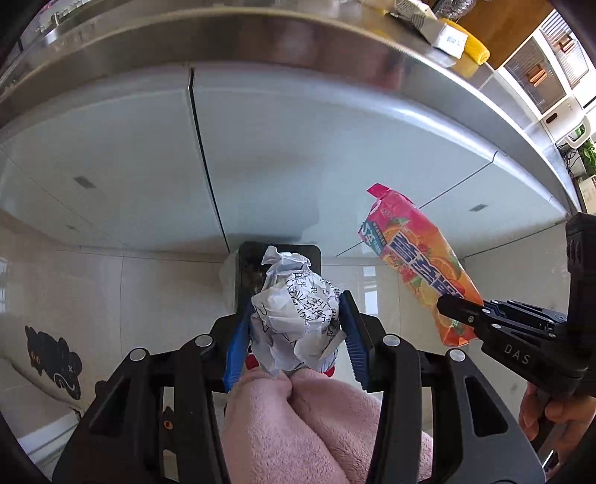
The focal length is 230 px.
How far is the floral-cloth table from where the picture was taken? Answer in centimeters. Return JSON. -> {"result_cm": null}
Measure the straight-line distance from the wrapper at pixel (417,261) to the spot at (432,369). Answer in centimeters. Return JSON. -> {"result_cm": 11.8}
